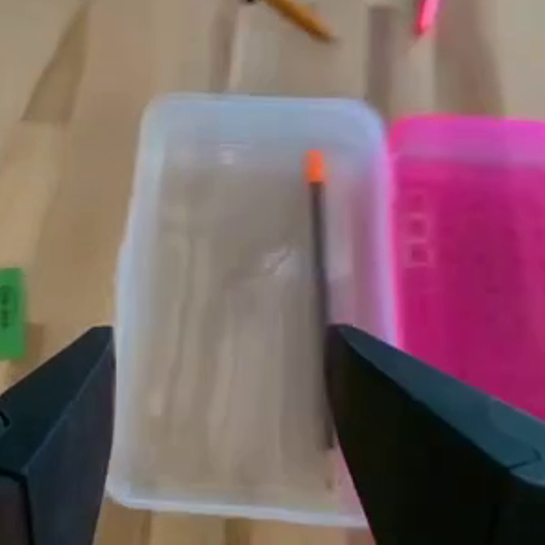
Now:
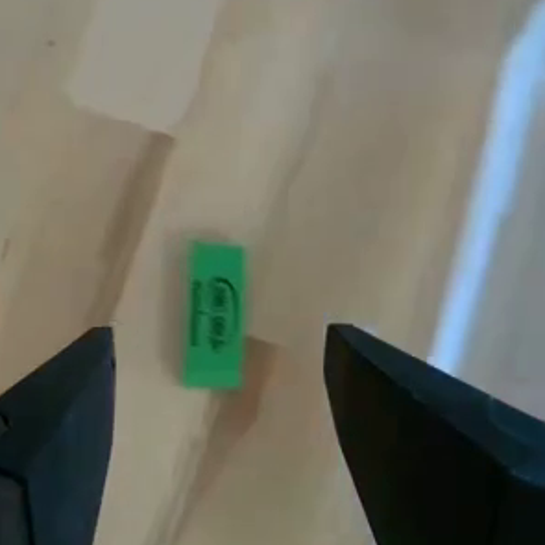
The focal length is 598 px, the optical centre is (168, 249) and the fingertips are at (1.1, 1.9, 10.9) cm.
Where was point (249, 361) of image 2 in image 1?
[28, 336]
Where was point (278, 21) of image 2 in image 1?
[32, 149]
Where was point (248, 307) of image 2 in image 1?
[25, 305]
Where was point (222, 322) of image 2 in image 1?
[7, 311]
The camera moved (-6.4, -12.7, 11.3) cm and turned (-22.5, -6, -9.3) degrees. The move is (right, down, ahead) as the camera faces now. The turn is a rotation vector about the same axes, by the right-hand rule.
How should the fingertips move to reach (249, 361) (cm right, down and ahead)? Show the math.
In image 1: (28, 336)
Lens distortion: small
Corrected for the turn = (28, 336) rotated by (22.5, 6, 9.3) degrees = (97, 80)
Shift in y = 80 - 361 = -281 px
Pixels from centre = 80 - 249 = -169 px
Depth = (focal length * move down - pixels from centre * move ahead) / shift = (598 * (-12.7) - (-169) * 11.3) / (-281) = (-7594.6 - (-1909.7)) / (-281) = -5684.9 / (-281) = 20.2 cm
Right of the camera = (x - centre x) * depth / focal length = (249 - 168) * 20.2 / 598 = 2.7 cm
Down from the camera = (y - centre y) * depth / focal length = (361 - 249) * 20.2 / 598 = 3.8 cm
From the fingertips = (right, down, depth) - fingertips = (2.7, 3.8, 20.2) - (1.1, 1.9, 10.9) = (1.6, 1.9, 9.3) cm
If I closed now, would that point be between the fingertips? no
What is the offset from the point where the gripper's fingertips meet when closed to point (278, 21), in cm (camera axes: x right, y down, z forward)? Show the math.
In image 1: (32, 149)
Lens distortion: small
Corrected for the turn = (32, 149) rotated by (22.5, 6, 9.3) degrees = (122, -139)
Shift in y = -139 - 21 = -160 px
Pixels from centre = -139 - 249 = -388 px
Depth = (focal length * move down - pixels from centre * move ahead) / shift = (598 * (-12.7) - (-388) * 11.3) / (-160) = (-7594.6 - (-4384.4)) / (-160) = -3210.2 / (-160) = 20.1 cm
Right of the camera = (x - centre x) * depth / focal length = (278 - 168) * 20.1 / 598 = 3.7 cm
Down from the camera = (y - centre y) * depth / focal length = (21 - 249) * 20.1 / 598 = -7.7 cm
From the fingertips = (right, down, depth) - fingertips = (3.7, -7.7, 20.1) - (1.1, 1.9, 10.9) = (2.6, -9.6, 9.2) cm
If I closed now, would that point be between the fingertips? no
